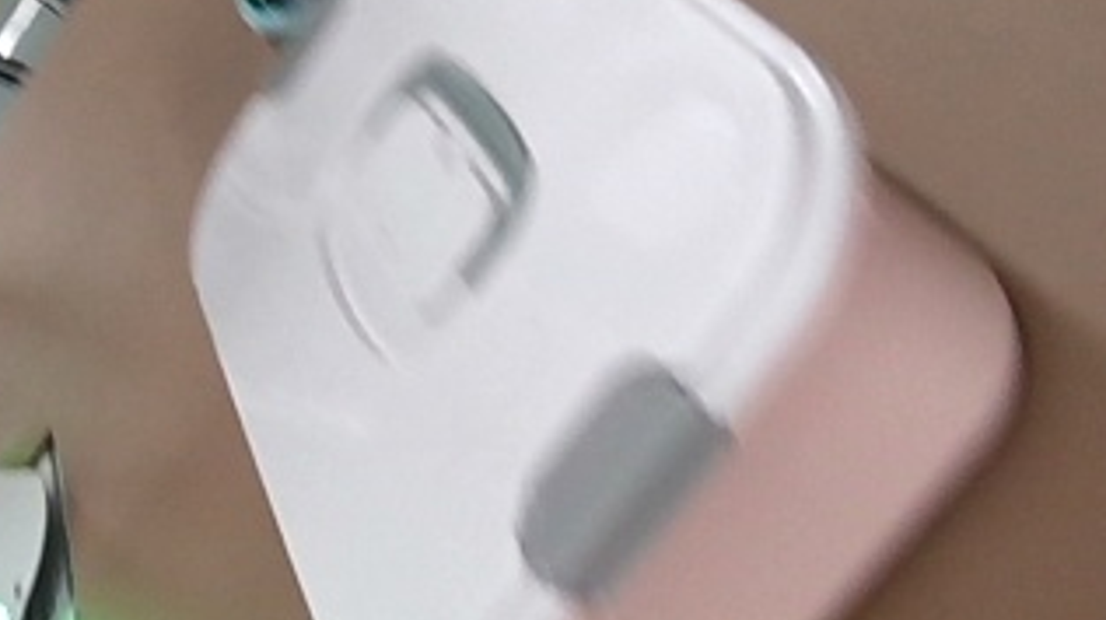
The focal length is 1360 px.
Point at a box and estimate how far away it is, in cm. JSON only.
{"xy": [565, 302], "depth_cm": 40.0}
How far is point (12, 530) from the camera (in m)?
0.970
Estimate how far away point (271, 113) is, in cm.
60.4
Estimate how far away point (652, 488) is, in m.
0.354
